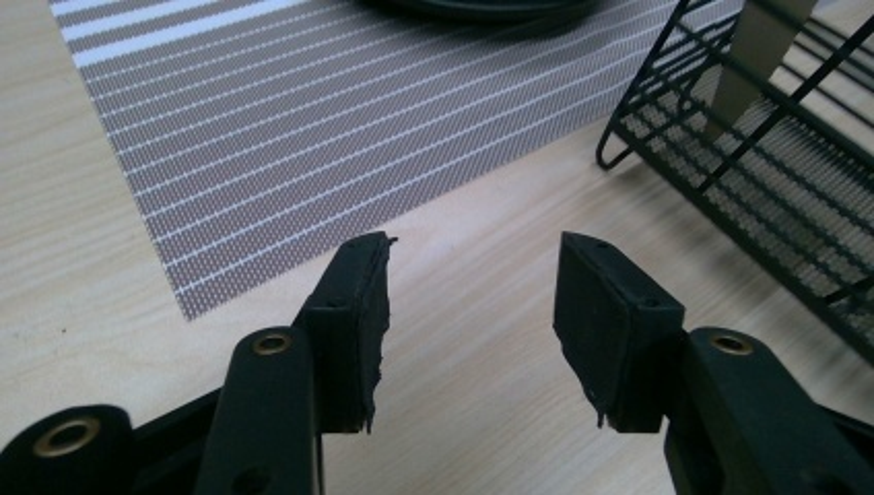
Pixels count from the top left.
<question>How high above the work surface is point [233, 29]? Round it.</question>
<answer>Its height is 0 cm.</answer>
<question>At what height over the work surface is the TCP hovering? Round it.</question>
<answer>The drop is 6 cm.</answer>
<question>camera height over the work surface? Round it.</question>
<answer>It's 16 cm up.</answer>
